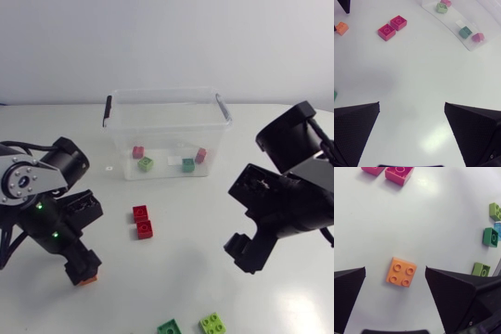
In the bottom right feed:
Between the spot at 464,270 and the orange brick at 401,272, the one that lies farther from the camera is the spot at 464,270.
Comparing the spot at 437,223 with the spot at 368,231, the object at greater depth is the spot at 437,223.
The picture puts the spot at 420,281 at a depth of 6.2 inches.
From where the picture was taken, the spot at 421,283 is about 6.2 inches away.
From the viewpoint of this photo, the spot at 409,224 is 5.7 inches away.
